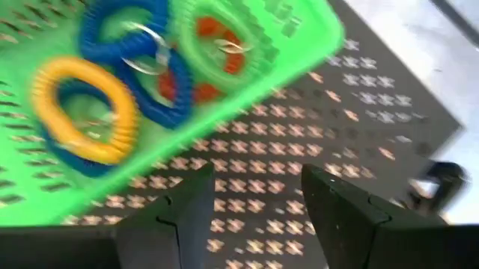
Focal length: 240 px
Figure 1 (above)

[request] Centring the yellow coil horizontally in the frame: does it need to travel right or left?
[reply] right
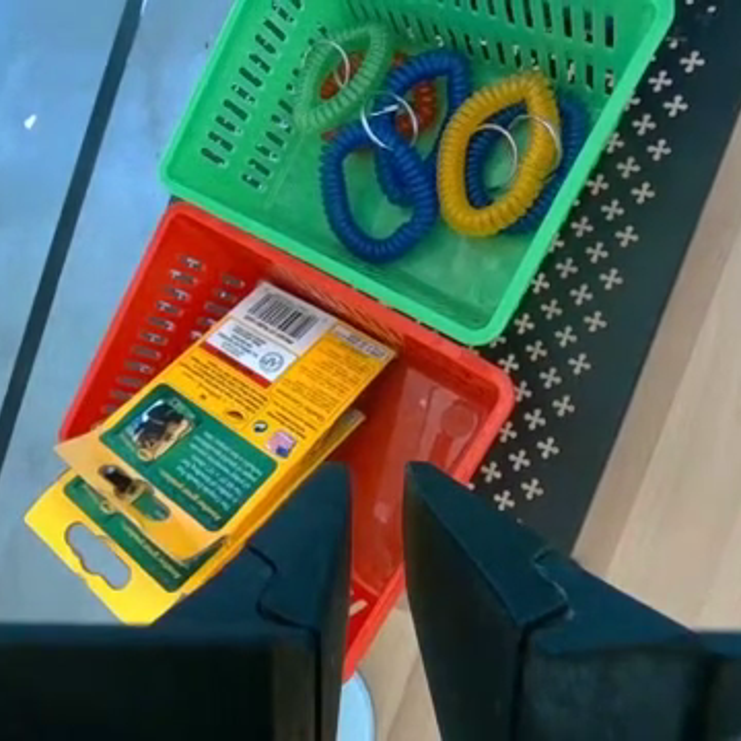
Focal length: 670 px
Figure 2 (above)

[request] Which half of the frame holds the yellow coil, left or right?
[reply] right
